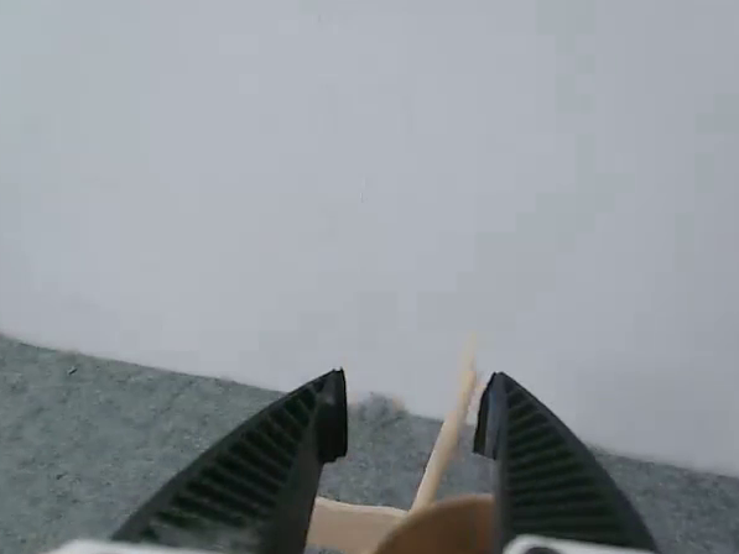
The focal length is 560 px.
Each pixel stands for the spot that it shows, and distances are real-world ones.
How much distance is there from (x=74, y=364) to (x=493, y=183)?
435 millimetres

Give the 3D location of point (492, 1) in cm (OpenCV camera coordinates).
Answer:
(6.5, -14.5, 29.2)

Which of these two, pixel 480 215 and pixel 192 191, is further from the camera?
pixel 192 191

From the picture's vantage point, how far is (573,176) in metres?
0.315

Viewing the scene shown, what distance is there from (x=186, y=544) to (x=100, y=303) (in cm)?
48.1

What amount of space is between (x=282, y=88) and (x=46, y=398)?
0.357 meters

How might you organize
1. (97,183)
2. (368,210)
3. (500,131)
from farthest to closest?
(97,183)
(368,210)
(500,131)

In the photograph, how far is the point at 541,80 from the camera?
300mm

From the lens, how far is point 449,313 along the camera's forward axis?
383 mm

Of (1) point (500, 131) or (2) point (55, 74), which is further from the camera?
(2) point (55, 74)

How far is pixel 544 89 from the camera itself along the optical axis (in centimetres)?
30.1

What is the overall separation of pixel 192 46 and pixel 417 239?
19.0cm

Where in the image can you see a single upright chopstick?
(456,409)

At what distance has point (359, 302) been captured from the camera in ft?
1.326

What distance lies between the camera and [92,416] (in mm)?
483

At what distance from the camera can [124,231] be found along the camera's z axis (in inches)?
17.88

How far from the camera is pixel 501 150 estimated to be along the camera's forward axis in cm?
32.3

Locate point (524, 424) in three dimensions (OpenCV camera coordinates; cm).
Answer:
(2.8, 2.7, 10.1)
